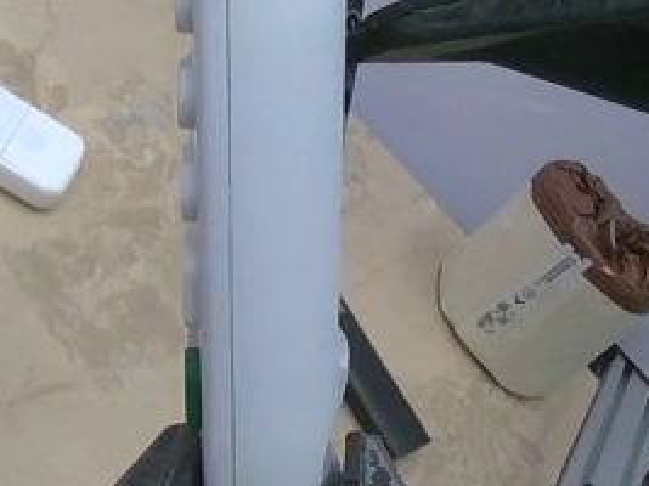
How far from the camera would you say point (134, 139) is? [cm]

55.5 centimetres

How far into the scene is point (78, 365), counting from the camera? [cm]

42.0 centimetres

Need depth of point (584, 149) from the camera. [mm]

735 millimetres

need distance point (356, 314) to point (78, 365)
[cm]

20.8 centimetres

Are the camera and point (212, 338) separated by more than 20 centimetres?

no

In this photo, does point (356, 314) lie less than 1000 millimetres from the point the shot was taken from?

yes

